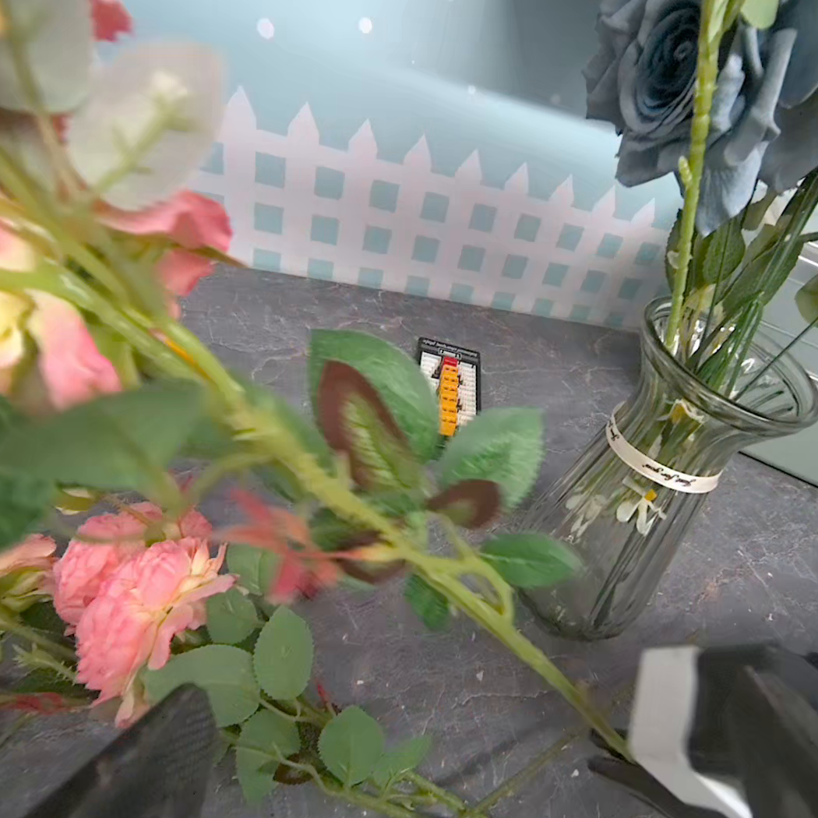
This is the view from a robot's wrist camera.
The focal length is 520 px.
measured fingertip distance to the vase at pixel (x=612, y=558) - 0.244 metres
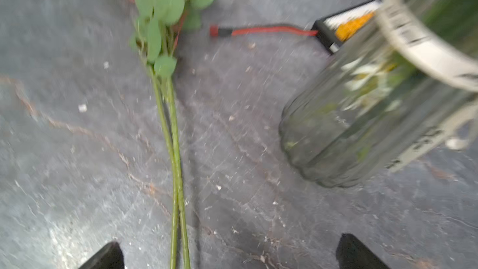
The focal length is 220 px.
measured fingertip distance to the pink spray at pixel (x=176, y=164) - 0.139 metres
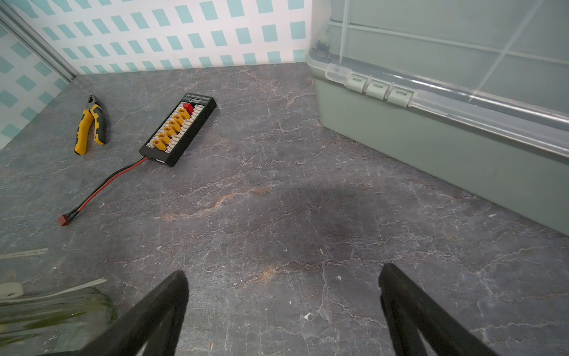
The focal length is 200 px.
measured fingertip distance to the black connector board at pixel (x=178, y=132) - 0.340 metres
